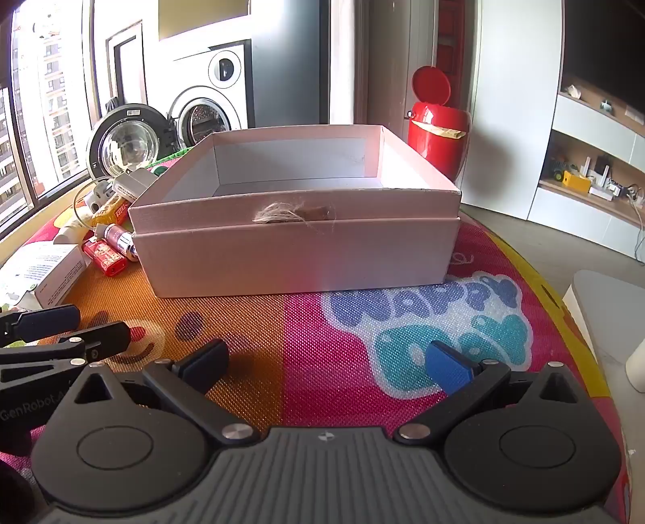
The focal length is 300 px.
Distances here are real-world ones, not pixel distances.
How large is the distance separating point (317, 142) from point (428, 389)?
276 mm

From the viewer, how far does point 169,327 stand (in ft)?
0.54

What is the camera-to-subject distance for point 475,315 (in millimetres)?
172

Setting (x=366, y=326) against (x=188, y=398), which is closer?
(x=188, y=398)

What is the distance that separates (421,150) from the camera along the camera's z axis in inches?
42.19

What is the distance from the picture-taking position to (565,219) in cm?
130.1

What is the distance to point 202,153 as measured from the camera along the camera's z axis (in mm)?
269

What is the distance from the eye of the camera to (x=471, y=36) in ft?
3.39

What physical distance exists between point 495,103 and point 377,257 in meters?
1.50

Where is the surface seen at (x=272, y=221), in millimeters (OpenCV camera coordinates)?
(-29, -27, 157)

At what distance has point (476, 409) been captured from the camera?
60mm

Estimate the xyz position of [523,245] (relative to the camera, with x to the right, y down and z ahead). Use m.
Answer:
(0.954, -0.129, 1.242)

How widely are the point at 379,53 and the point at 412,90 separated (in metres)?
0.22

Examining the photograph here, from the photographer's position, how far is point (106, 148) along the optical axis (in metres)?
1.14

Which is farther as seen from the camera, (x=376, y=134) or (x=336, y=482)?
(x=376, y=134)

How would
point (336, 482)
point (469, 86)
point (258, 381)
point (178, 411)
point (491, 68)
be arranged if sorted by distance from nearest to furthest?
point (336, 482) < point (178, 411) < point (258, 381) < point (491, 68) < point (469, 86)

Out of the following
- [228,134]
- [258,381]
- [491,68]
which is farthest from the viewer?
[491,68]

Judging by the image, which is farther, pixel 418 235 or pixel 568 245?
pixel 568 245

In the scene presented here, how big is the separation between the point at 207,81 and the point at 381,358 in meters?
1.46

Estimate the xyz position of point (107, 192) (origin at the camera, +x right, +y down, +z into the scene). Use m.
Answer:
(-0.266, -0.096, 0.283)

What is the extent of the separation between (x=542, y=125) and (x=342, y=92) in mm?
1024

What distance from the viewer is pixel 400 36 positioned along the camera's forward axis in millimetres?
974

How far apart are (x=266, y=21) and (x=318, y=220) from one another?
4.110ft
